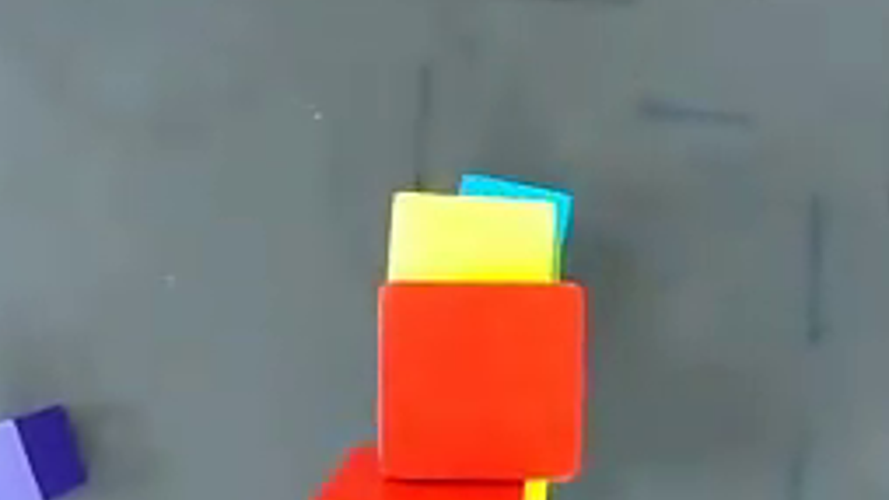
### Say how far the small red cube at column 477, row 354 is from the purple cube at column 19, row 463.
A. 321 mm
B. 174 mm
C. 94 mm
B.

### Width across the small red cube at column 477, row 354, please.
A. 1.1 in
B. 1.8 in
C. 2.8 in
A.

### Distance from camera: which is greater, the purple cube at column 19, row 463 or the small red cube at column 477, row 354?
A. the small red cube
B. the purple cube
B.

